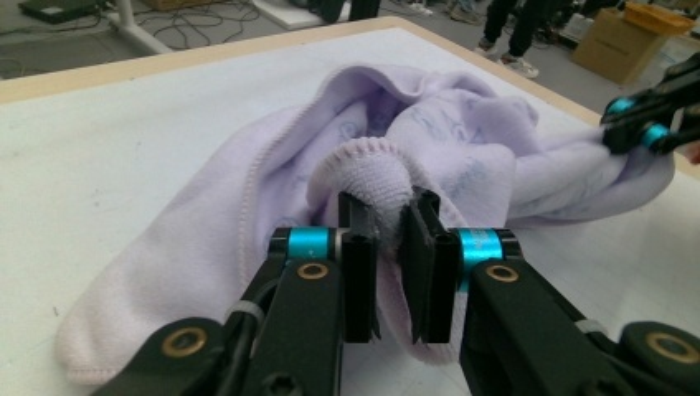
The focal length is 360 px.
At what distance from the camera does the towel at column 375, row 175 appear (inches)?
Around 3.8 inches.
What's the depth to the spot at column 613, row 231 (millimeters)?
I'd say 297 millimeters.
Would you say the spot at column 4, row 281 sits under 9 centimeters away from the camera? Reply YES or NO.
NO
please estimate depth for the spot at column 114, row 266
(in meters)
The camera is 0.175 meters from the spot at column 114, row 266.
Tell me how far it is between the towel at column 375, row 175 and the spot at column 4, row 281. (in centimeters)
The distance is about 20.1 centimeters.
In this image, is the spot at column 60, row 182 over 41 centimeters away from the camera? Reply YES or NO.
NO
